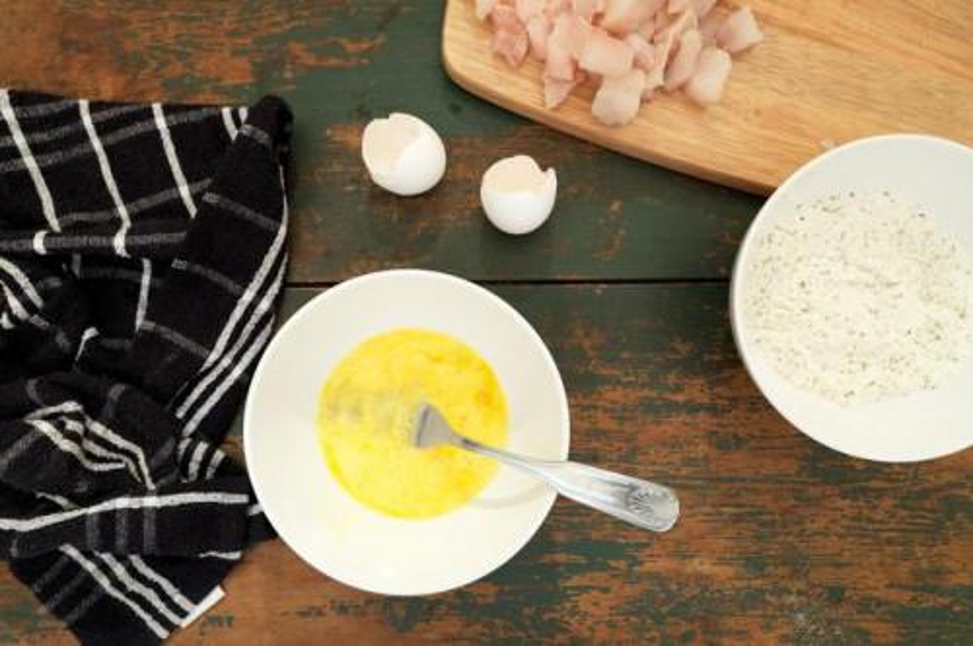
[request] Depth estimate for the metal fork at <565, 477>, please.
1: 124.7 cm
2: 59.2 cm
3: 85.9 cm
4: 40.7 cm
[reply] 2
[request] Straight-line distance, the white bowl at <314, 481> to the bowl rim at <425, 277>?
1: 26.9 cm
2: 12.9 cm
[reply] 2
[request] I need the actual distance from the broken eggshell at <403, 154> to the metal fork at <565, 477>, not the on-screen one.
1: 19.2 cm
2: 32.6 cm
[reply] 1
